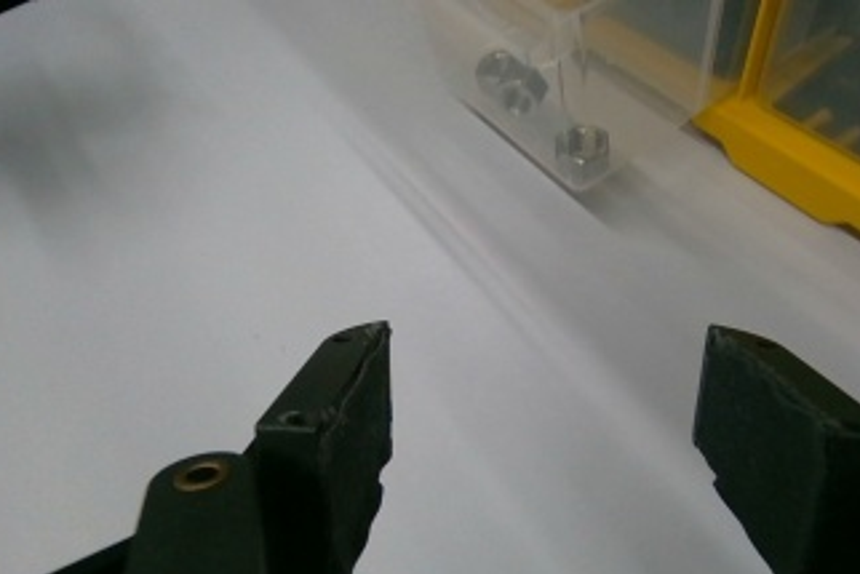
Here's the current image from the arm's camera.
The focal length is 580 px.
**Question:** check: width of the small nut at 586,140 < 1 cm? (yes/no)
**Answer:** no

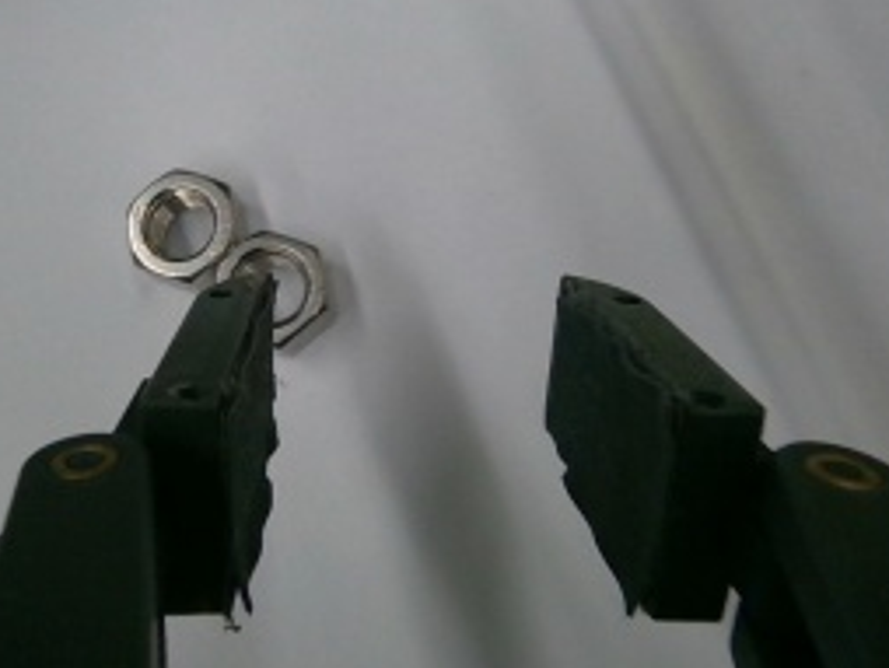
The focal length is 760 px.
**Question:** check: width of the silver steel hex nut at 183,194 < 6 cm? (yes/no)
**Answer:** yes

